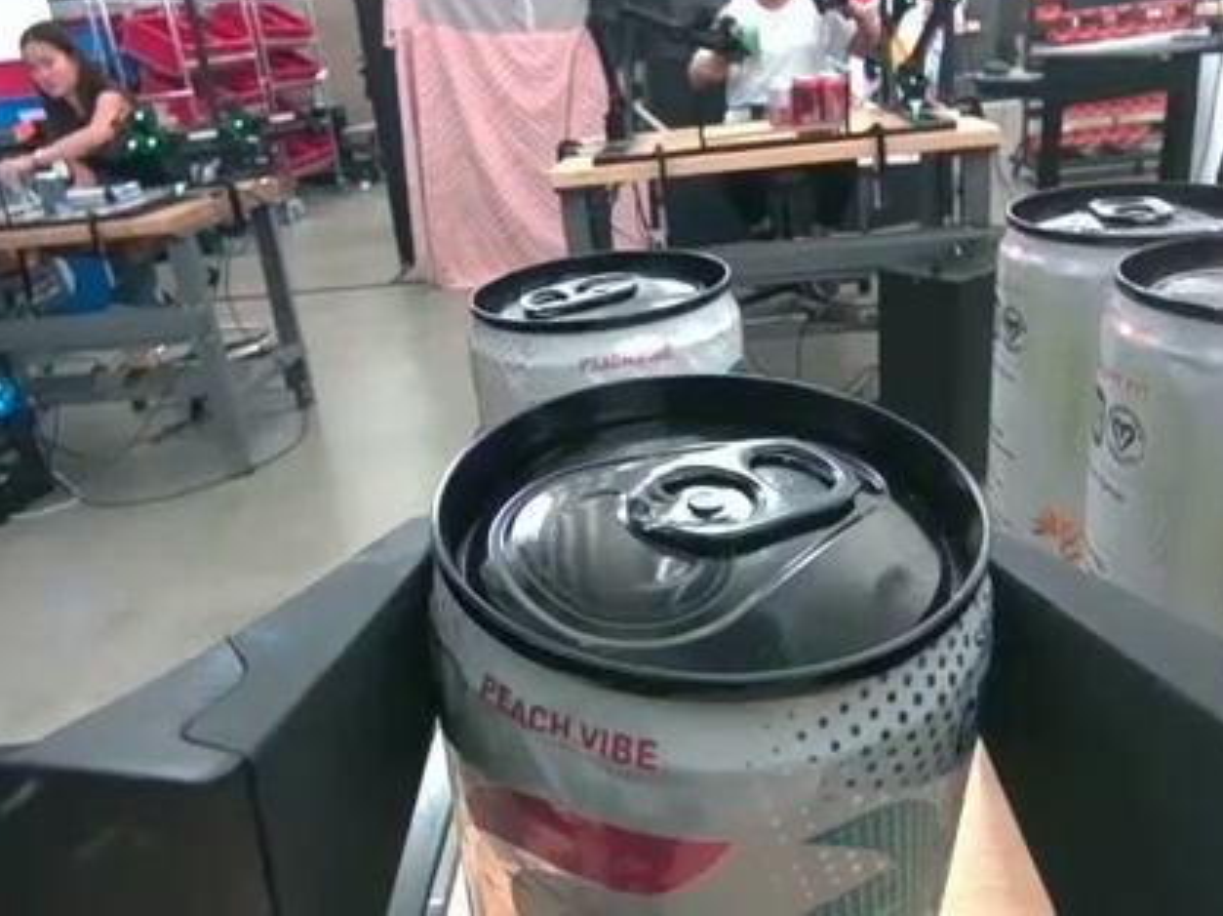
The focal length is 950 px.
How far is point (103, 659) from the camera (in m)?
2.106
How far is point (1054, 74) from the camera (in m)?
2.837
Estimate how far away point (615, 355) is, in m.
0.174
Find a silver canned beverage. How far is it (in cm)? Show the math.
Position in the image: (712, 654)
Edge pixels: (437, 645), (990, 645)
Apparent size = 990 - 437 = 553 px
Physical size ≈ 5.1 cm
Depth = focal length × physical size / apparent size = 950 × 5.1 / 553 = 8.8 cm
